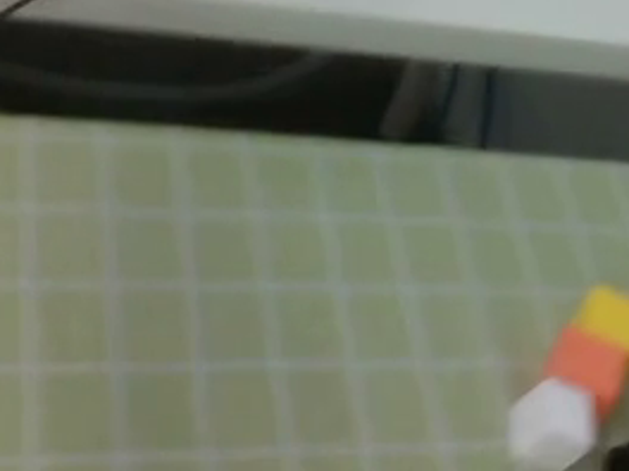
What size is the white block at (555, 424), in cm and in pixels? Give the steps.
Actual size ≈ 4.8 cm
Edge pixels: (518, 462), (587, 393)
Size in the image = sqrt((587 - 518)^2 + (462 - 393)^2) = 98 px
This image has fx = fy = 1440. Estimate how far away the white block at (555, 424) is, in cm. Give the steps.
Distance from the camera = focal length * actual size / size in the image = 1440 * 4.8 / 98 = 70.5 cm
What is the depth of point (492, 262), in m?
0.80
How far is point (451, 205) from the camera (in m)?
0.82
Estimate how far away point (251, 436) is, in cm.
68.2
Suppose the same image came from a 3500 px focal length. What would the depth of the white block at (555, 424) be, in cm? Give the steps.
Distance from the camera = focal length * actual size / size in the image = 3500 * 4.8 / 98 = 171.4 cm
